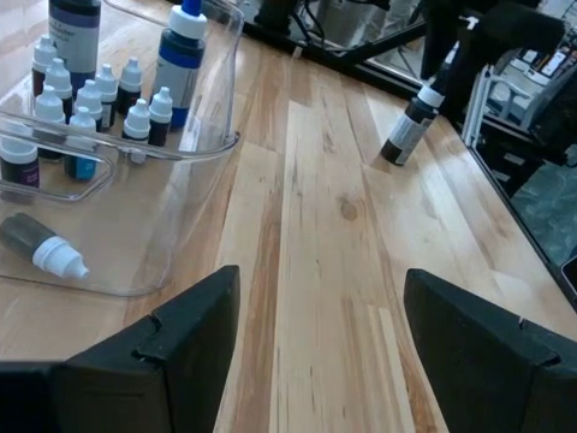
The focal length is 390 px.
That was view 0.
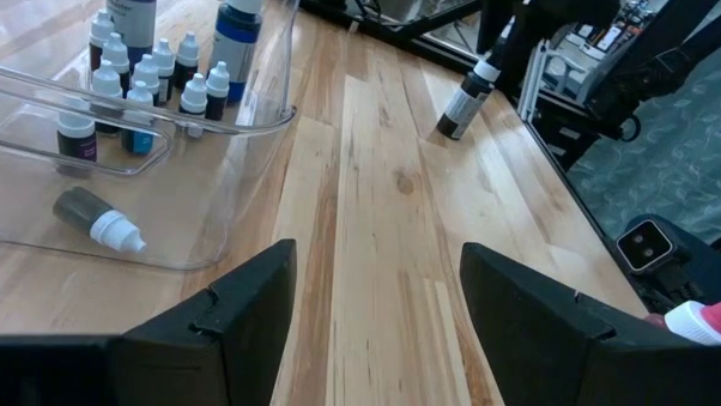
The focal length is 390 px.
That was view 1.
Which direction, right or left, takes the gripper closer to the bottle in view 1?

left

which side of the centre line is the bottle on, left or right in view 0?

left

